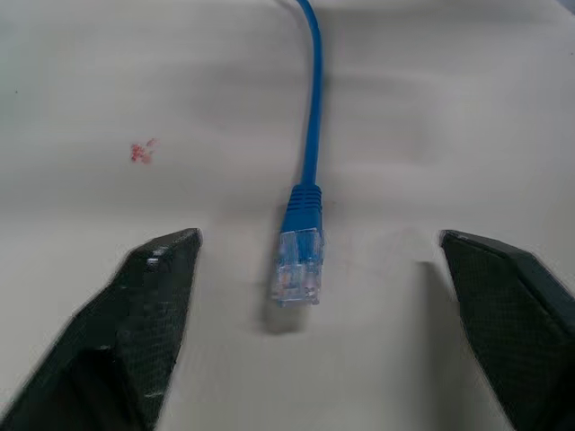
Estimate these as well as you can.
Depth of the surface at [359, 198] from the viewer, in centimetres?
Close to 11.5 centimetres.
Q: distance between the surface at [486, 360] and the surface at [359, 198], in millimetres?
roughly 57 millimetres
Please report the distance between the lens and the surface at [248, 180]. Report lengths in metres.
Approximately 0.119 metres.
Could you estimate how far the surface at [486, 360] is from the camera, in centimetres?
Its depth is about 7.7 centimetres.
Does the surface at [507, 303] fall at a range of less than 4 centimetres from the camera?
no
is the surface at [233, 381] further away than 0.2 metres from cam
no
